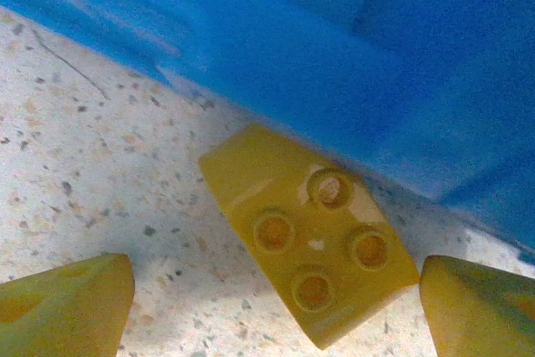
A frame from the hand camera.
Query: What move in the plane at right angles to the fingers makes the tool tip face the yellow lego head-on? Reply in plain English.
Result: 0.9 cm right and 1.2 cm up in the gripper's own frame.
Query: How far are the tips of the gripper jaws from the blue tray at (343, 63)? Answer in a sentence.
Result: That's about 6.6 cm.
